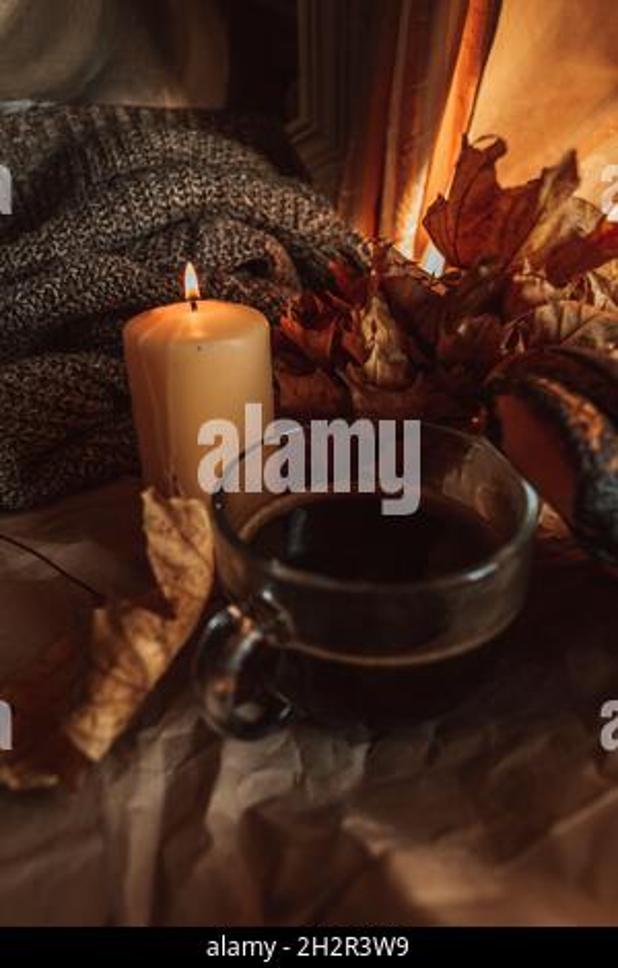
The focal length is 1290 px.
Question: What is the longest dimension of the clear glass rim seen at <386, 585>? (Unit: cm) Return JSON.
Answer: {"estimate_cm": 9.3}

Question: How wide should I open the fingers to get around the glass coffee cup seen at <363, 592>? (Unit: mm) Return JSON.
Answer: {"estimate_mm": 99}

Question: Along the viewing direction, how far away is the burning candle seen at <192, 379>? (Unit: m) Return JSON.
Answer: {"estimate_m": 0.485}

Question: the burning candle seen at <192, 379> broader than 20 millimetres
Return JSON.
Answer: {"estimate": true}

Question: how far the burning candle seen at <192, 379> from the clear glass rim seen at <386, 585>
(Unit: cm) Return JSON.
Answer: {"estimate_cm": 13.7}

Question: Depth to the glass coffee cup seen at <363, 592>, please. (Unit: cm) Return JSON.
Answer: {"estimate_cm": 38.8}

